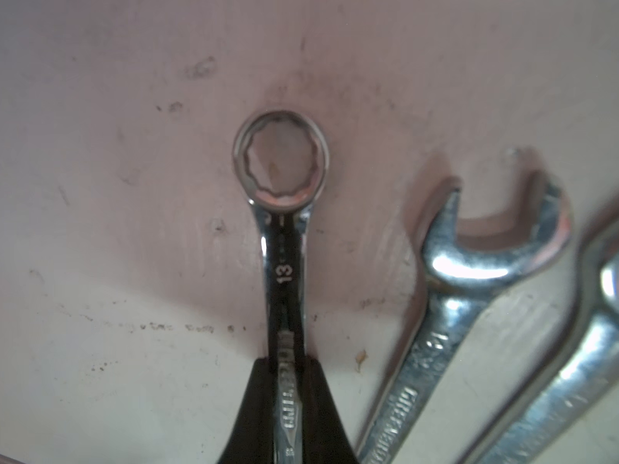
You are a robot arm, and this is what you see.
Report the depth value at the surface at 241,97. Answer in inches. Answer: That's 2.3 inches.
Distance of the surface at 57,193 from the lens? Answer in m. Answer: Depth: 0.079 meters.
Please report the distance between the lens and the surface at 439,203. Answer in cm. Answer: Around 6.3 centimeters.
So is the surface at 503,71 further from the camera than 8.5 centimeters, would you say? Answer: No
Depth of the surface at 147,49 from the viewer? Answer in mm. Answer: It's about 57 millimeters away.
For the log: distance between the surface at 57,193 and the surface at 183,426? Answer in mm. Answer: Just about 125 millimeters.
